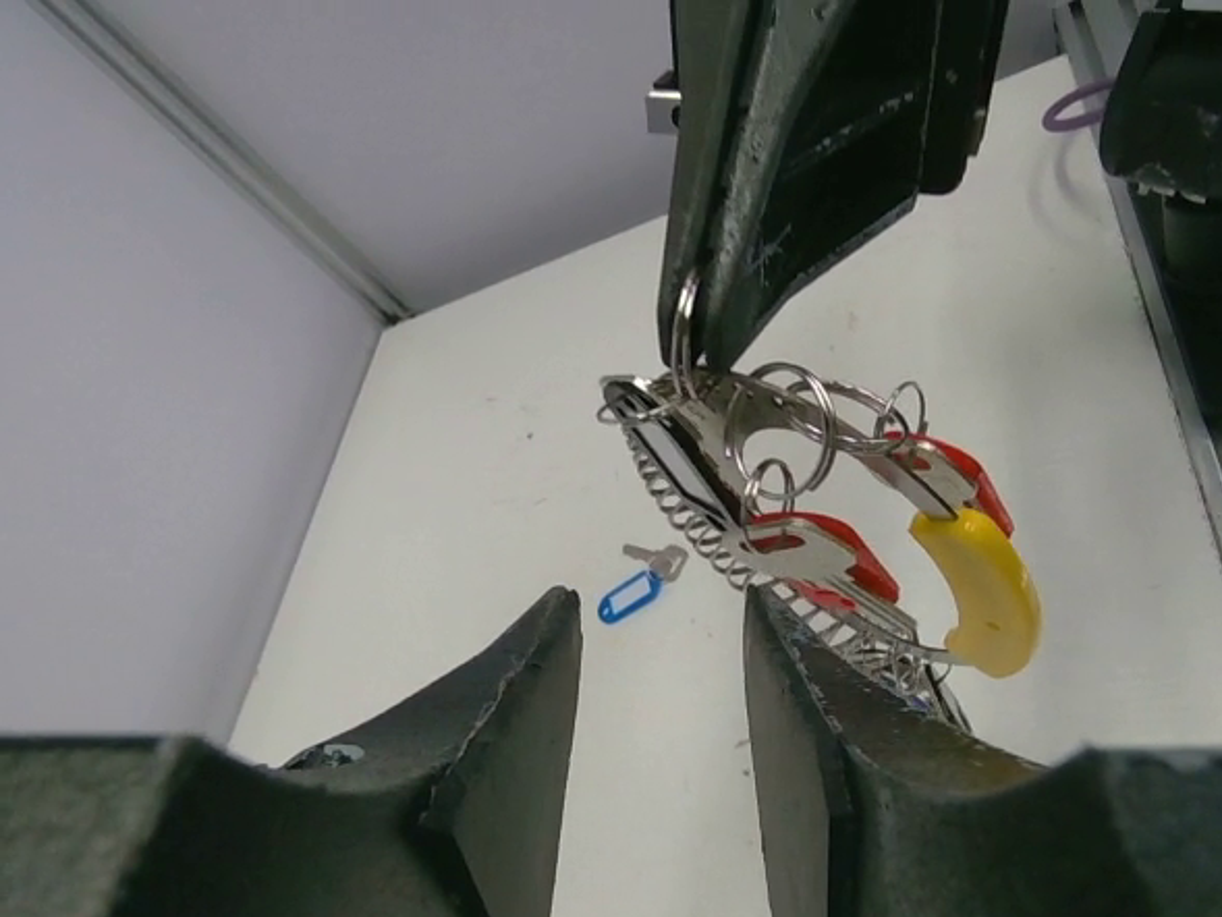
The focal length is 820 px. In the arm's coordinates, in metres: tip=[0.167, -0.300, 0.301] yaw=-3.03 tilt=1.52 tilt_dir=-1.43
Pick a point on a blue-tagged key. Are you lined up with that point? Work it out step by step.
Blue-tagged key: pixel (667, 561)
Spot straight below the gripper: (994, 891)
Gap right in the picture ≈ -0.159 m
Gap up in the picture ≈ 0.210 m
Picture right, in the arm's axes = (cos(yaw), sin(yaw)) = (cos(-3.03), sin(-3.03)) = (-0.994, -0.111)
Picture up, in the arm's axes = (-sin(yaw), cos(yaw)) = (0.111, -0.994)
Move = gap right · picture right + gap up · picture up = -0.159 · (-0.994, -0.111) + 0.210 · (0.111, -0.994) = (0.181, -0.191) m
Goal = tip + move = (0.167, -0.300) + (0.181, -0.191) = (0.348, -0.491) m
Distance to move = √(0.181² + (-0.191)²) = 0.263 m
Lined up (within 0.02 m)? 0.263 ≥ 0.02, so no
